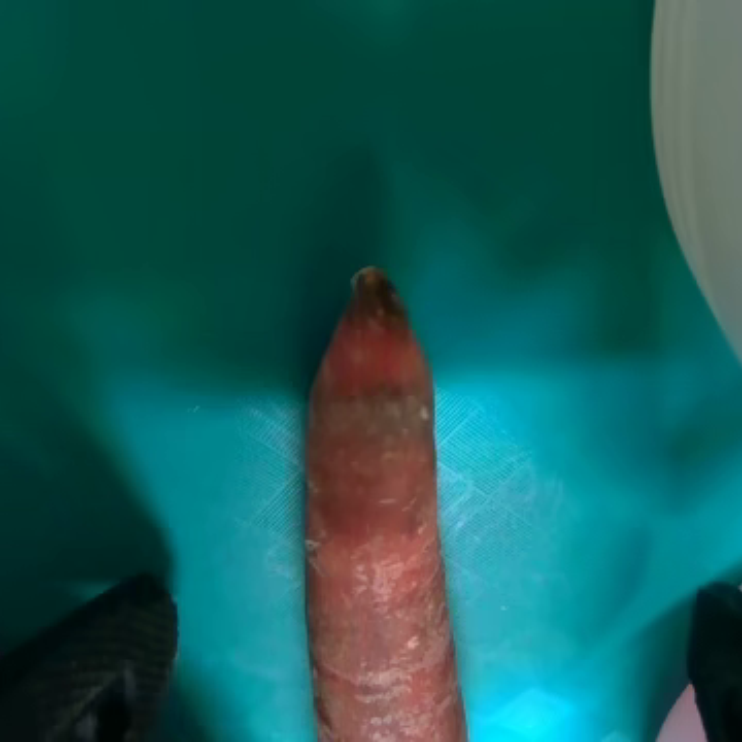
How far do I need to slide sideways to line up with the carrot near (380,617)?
0.6cm to the left
